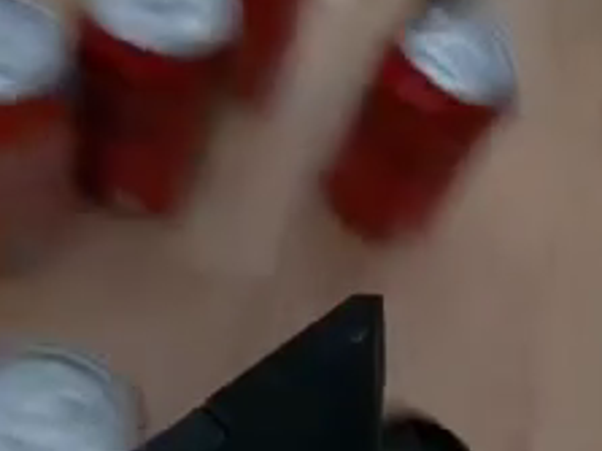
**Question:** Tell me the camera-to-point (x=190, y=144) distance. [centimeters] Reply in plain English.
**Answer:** 39.1 cm or so.

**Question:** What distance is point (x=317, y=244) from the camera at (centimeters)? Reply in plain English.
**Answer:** Roughly 44.9 cm.

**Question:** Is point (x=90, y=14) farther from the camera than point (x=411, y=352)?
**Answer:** no

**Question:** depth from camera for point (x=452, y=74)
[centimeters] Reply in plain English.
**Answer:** Close to 35.9 cm.

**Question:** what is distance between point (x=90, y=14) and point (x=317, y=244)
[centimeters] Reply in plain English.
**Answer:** About 16.5 cm apart.

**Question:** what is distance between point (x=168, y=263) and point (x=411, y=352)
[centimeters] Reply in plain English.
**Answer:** 12.4 cm

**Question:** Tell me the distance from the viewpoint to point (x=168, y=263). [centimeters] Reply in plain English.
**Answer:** Approximately 42.9 cm.

